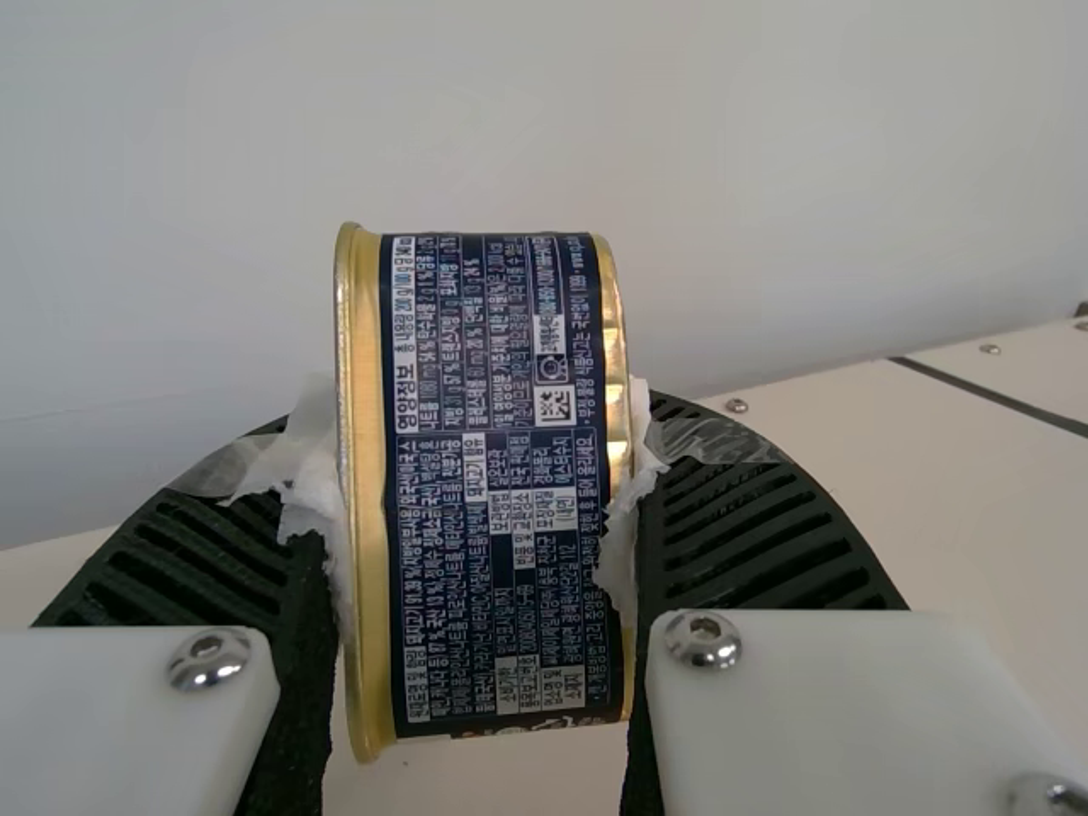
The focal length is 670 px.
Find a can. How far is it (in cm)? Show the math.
Position in the image: (481, 347)
Endpoints: (479, 235), (491, 731)
Span in the image = sqrt((491 - 479)^2 + (731 - 235)^2) = 496 px
Real span: about 7.6 cm
Distance from the camera = focal length * real span / span in the image = 670 * 7.6 / 496 = 10.3 cm
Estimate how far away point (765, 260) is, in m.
0.428
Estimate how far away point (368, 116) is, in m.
0.302
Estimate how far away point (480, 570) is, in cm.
9.8
